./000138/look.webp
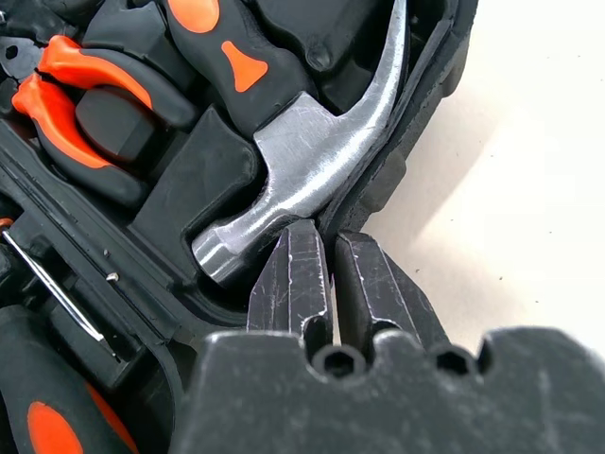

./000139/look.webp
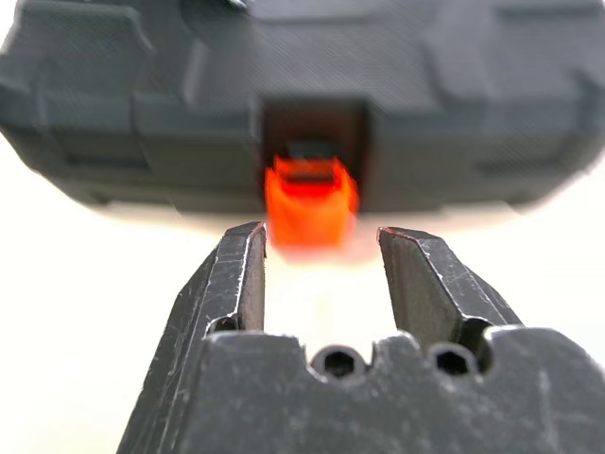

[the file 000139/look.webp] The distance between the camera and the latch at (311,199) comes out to 128 mm.
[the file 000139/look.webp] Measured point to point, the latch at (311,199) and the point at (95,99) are 78 mm apart.
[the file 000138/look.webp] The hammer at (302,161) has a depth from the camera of 114 mm.
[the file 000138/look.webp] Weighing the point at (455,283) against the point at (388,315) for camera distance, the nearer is the point at (388,315).
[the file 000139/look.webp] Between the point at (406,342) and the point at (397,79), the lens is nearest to the point at (406,342).
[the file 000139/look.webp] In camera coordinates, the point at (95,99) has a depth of 121 mm.
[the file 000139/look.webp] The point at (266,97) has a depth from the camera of 117 mm.
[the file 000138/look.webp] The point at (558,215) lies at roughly 122 mm from the camera.
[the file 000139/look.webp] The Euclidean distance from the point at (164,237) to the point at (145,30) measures 83 mm.
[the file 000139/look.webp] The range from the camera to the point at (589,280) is 160 mm.
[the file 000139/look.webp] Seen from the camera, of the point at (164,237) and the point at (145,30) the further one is the point at (164,237).
